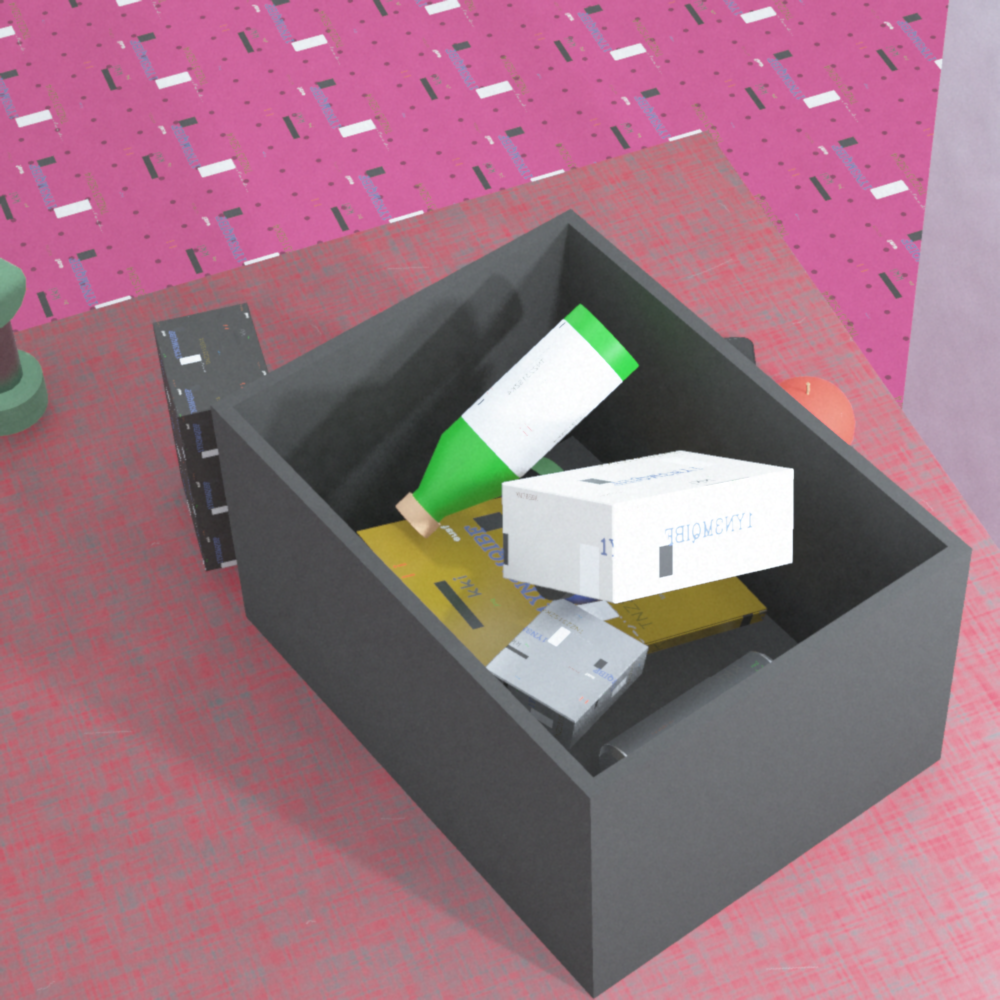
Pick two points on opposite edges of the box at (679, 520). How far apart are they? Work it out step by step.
Actual span ≈ 18.7 cm
Edge pixels: (503, 552), (792, 500)
Span in the image = √((792 - 503)² + (552 - 500)²) = 294 px
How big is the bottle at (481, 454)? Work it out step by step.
Actual span ≈ 18.1 cm
Edge pixels: (410, 522), (610, 334)
Span in the image = √((610 - 410)² + (522 - 334)²) = 274 px
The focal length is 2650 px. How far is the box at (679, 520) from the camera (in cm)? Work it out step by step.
Depth = focal length × actual span / span in the image = 2650 × 18.7 / 294 = 168.6 cm
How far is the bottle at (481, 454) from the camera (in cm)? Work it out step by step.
Depth = focal length × actual span / span in the image = 2650 × 18.1 / 274 = 175.1 cm
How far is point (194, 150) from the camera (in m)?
3.245
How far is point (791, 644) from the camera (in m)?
1.864
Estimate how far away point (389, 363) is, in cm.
181.1
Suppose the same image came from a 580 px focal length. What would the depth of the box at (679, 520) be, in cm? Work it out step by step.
Depth = focal length × actual span / span in the image = 580 × 18.7 / 294 = 36.9 cm
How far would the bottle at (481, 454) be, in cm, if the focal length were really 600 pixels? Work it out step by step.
Depth = focal length × actual span / span in the image = 600 × 18.1 / 274 = 39.6 cm
